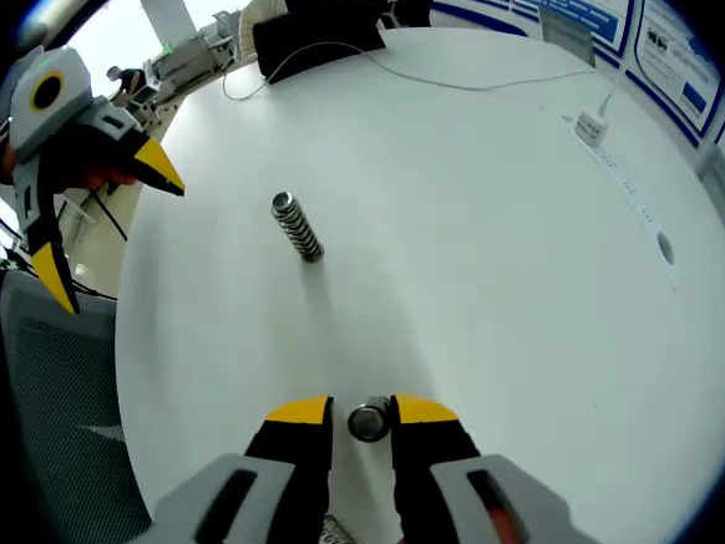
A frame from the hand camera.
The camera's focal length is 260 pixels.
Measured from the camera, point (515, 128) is 21.9 cm away.
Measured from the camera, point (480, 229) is 17.2 cm away.
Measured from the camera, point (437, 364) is 13.9 cm away.
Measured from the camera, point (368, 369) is 14.3 cm away.
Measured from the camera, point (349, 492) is 11.1 cm away.
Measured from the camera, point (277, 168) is 22.5 cm away.
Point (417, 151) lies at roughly 21.2 cm from the camera.
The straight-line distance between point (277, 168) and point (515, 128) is 25.4 cm.
